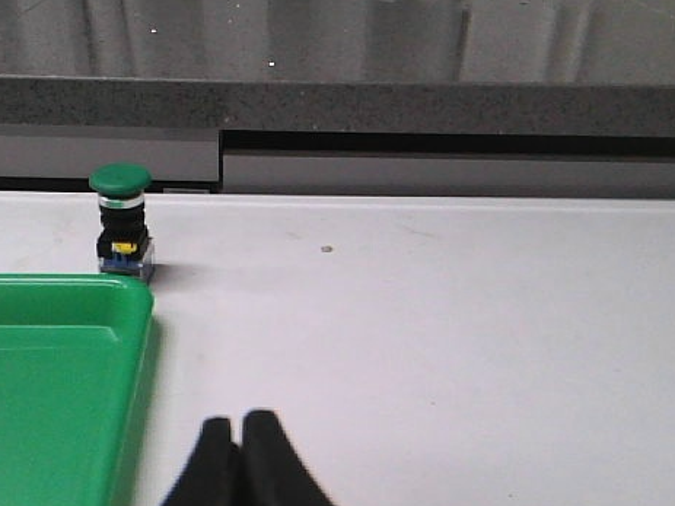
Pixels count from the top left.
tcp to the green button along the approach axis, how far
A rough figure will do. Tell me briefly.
The approach depth from the fingertips to the green button is about 0.33 metres.
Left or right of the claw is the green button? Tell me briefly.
Compared with the jaws, the green button is off to the left.
